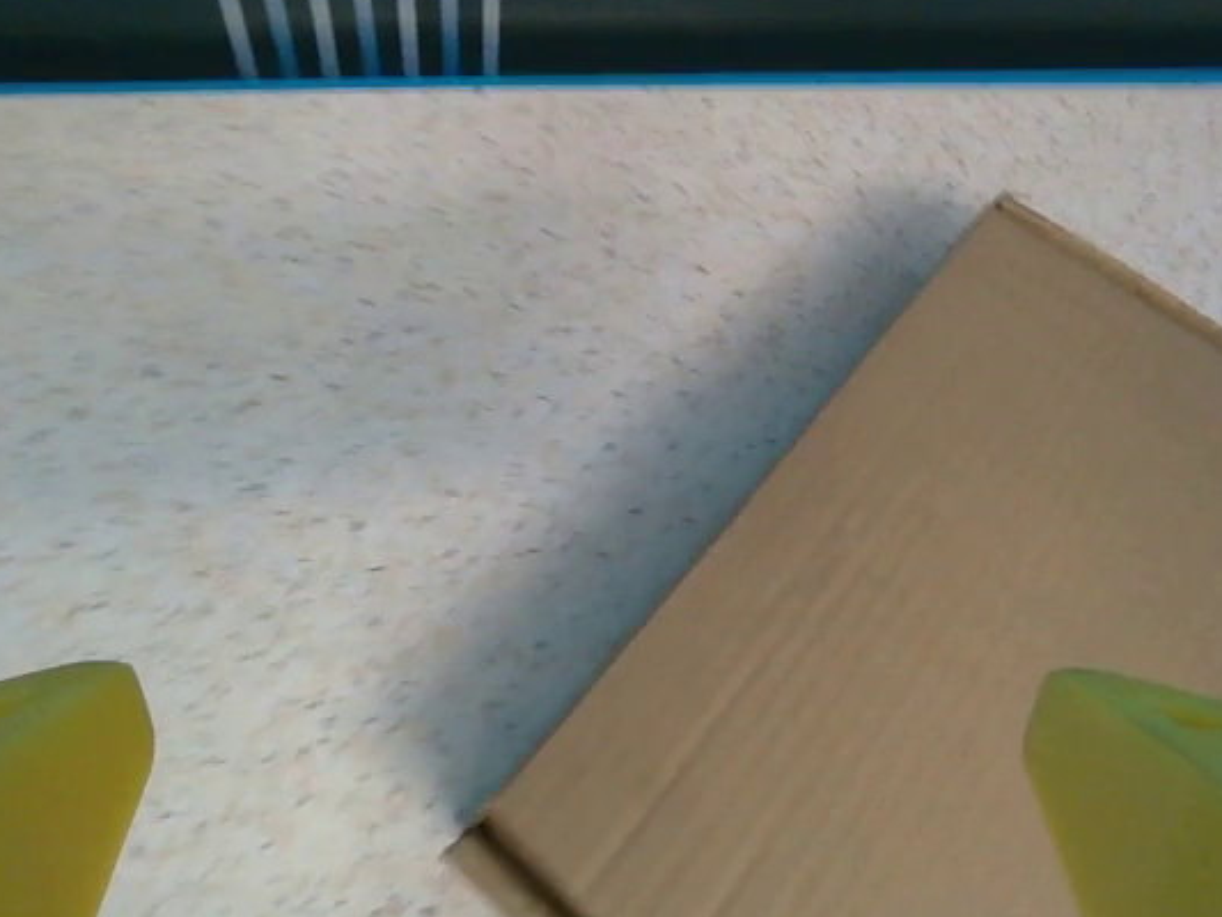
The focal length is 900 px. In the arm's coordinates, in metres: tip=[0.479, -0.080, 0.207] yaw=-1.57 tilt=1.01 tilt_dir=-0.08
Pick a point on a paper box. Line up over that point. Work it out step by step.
Paper box: pixel (941, 617)
Spot straight below the gripper: (515, 823)
Error right in the image ≈ 0.114 m
Error up in the image ≈ 0.052 m
Image right, in the arm's axes = (cos(yaw), sin(yaw)) = (cos(-1.57), sin(-1.57)) = (0.001, -1.000)
Image up, in the arm's axes = (-sin(yaw), cos(yaw)) = (1.000, 0.001)
Move = error right × image right + error up × image up = 0.114 × (0.001, -1.000) + 0.052 × (1.000, 0.001) = (0.052, -0.114) m
Goal = tip + move = (0.479, -0.080) + (0.052, -0.114) = (0.531, -0.194) m
Length of the move = √(0.052² + (-0.114)²) = 0.125 m
Lined up before the move (within 0.02 m)? 0.125 ≥ 0.02, so no
